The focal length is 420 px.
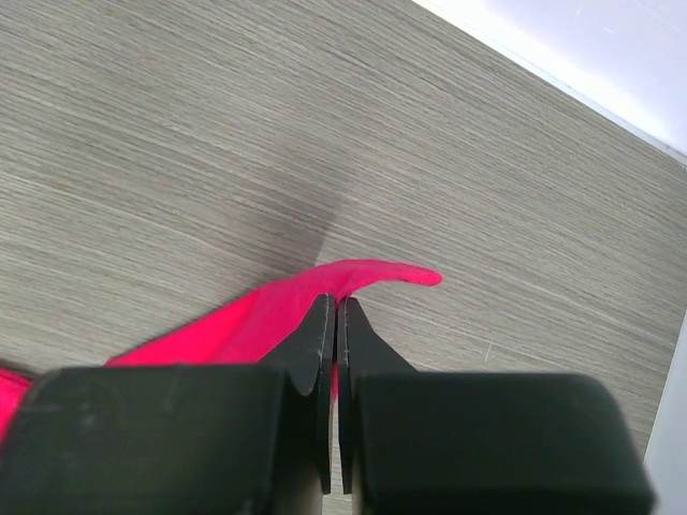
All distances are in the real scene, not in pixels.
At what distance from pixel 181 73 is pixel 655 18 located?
287 mm

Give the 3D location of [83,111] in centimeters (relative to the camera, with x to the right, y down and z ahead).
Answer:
(-14.2, -7.9, 22.6)

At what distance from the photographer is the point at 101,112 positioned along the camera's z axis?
0.750ft

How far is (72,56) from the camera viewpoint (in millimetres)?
224

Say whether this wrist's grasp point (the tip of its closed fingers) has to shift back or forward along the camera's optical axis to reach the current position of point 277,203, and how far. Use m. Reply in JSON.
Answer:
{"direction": "forward", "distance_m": 0.107}

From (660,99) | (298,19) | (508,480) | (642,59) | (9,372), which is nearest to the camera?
(508,480)

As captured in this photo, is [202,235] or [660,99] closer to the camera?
[202,235]

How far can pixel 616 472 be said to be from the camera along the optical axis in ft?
0.099

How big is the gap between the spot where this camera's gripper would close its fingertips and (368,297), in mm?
127

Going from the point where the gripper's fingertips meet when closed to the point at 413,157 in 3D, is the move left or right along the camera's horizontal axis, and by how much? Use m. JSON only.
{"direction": "right", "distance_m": 0.049}

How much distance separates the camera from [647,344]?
1.136 ft

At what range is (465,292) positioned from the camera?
0.295 metres

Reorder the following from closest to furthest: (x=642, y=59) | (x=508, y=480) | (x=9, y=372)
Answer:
1. (x=508, y=480)
2. (x=9, y=372)
3. (x=642, y=59)

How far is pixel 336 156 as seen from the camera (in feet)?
0.877

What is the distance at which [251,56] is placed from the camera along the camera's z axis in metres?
0.251

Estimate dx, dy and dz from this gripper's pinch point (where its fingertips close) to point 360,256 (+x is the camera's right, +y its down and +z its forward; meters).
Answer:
(0.012, -0.018, 0.123)

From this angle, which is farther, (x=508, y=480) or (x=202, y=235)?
(x=202, y=235)

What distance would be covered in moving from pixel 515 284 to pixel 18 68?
331 mm

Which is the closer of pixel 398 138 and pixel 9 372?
pixel 9 372

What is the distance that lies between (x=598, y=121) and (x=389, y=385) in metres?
0.372

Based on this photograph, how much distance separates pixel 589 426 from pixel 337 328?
84mm

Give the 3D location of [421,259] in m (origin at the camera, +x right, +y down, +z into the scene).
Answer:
(0.052, 0.001, 0.285)

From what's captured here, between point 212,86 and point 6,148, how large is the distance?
0.111 metres

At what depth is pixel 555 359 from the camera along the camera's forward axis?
1.047 ft

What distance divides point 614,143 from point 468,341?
201 mm

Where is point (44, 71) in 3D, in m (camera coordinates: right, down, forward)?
(-0.159, -0.099, 0.221)

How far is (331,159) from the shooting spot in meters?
0.266
